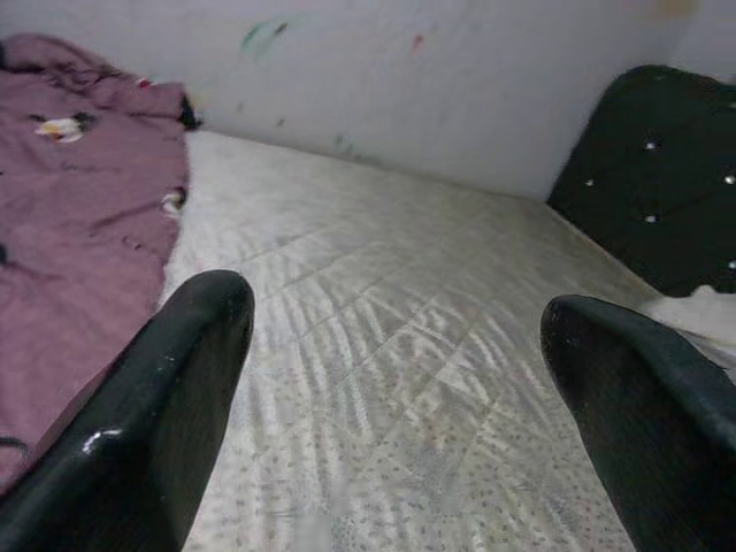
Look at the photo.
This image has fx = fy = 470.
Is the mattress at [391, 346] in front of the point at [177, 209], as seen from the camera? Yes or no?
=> Yes.
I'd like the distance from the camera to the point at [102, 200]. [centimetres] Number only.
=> 78.2
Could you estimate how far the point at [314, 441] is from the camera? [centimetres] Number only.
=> 54.7
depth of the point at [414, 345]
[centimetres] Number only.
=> 76.6
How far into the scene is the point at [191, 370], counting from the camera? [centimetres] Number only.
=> 6.9
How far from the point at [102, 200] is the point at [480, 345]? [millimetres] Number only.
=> 691
